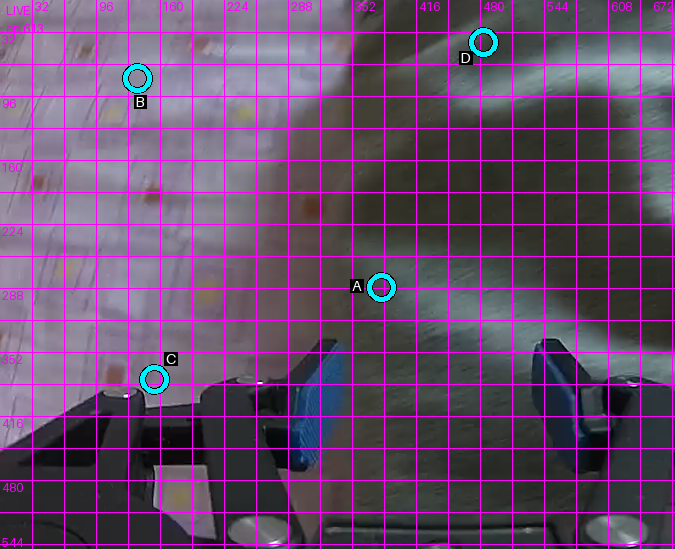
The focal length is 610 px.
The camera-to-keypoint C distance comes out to 247 mm.
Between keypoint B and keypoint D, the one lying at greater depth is keypoint B.
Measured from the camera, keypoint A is 192 mm away.
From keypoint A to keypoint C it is 115 mm.
